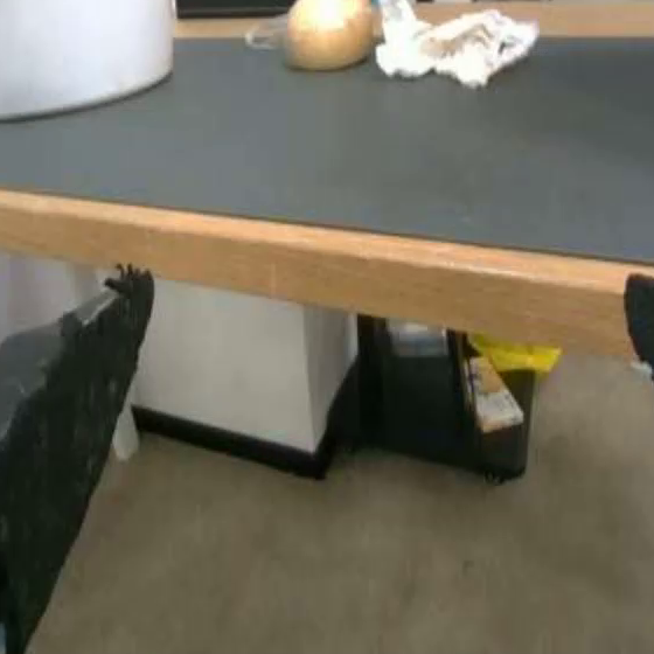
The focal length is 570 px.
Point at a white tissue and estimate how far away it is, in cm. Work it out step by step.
Pixel: (473, 46)
Opposite edges: (383, 32), (522, 58)
Span in the image = sqrt((522 - 383)^2 + (58 - 32)^2) = 141 px
True span: about 11.6 cm
Distance = focal length * true span / span in the image = 570 * 11.6 / 141 = 46.9 cm
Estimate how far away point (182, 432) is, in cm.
135.6
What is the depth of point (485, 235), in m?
0.242
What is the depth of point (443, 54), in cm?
46.8
